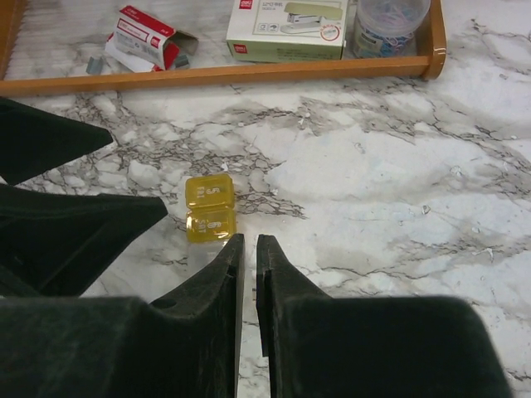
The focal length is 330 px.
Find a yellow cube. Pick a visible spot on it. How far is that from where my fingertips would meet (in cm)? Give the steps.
Where the fingertips would meet: pixel (252, 240), depth ≈ 14.9 cm
Yellow cube: pixel (211, 191), depth ≈ 28.2 cm
Ahead = object depth − fingertip depth = 28.2 − 14.9 = 13.3 cm
Right of the fingertips ≈ -4.1 cm
Down from the fingertips ≈ -2.6 cm
Straight-line distance = √(ahead² + right² + down²) = √(13.3² + (-4.1)² + (-2.6)²) = 14.2 cm
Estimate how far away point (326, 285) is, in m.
0.271
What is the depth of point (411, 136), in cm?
29.8
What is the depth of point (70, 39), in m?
0.389
